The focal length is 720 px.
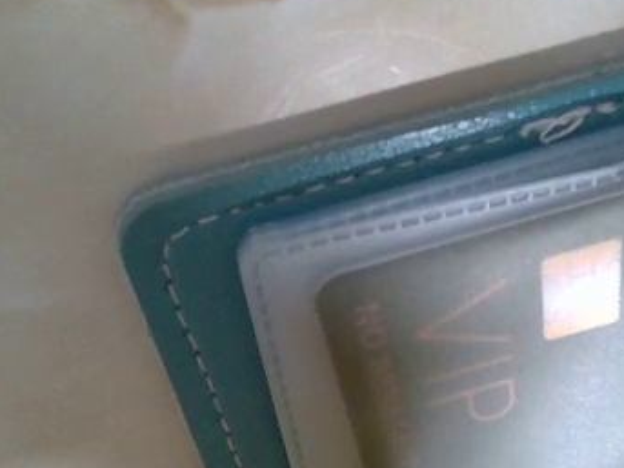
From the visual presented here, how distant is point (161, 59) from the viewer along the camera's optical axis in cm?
6.1

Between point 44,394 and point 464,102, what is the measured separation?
0.168ft

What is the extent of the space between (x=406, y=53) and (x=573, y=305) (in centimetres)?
3.4

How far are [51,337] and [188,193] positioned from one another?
2.0 cm

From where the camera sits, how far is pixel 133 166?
2.55 inches

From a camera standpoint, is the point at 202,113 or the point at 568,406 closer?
the point at 202,113

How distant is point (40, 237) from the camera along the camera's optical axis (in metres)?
0.07

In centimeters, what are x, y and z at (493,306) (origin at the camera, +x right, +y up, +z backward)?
(2.0, -0.8, -7.6)

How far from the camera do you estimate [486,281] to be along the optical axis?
7.4 centimetres

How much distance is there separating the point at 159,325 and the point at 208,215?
0.01 m

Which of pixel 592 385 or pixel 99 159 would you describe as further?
pixel 592 385

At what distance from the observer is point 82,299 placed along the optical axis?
70mm

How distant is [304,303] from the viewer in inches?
2.74

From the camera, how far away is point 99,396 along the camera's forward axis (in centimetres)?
7.5

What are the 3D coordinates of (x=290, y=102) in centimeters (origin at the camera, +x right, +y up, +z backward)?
(-0.2, 1.2, -6.6)

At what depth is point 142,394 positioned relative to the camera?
7.7 centimetres

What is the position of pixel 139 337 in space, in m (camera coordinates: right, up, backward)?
(-0.017, -0.011, -0.073)

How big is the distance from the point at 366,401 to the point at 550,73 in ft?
0.13

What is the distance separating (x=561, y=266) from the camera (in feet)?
0.25
